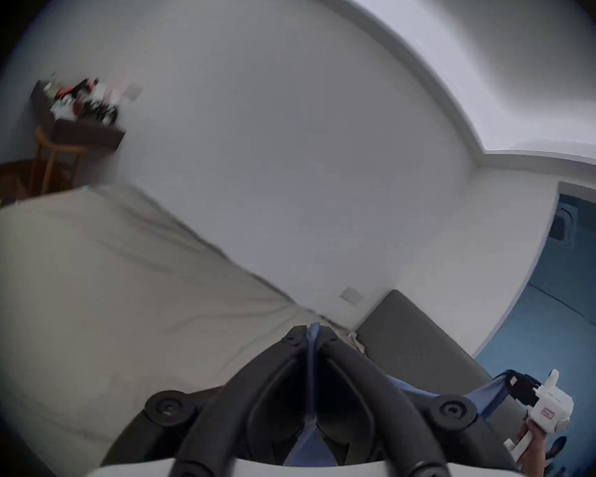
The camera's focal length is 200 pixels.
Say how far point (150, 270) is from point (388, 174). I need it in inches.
55.7 inches

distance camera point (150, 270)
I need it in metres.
0.657 metres

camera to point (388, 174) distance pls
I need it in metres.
1.198 metres

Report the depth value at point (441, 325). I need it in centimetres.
91.8 centimetres

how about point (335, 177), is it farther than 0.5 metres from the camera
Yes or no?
Yes

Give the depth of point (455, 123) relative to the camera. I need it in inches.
43.1 inches

